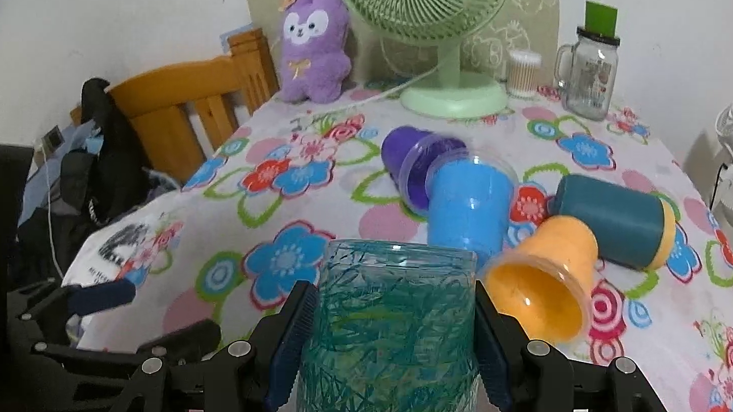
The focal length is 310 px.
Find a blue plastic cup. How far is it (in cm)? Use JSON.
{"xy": [470, 185], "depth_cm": 21.1}
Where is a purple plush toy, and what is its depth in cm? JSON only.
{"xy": [315, 64], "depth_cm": 46.7}
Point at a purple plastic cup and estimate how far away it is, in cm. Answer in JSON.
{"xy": [411, 149], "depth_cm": 26.0}
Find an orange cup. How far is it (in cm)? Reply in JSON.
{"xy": [540, 283], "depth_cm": 20.2}
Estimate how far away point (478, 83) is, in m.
0.465
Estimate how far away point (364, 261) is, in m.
0.090
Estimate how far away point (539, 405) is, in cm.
5.3
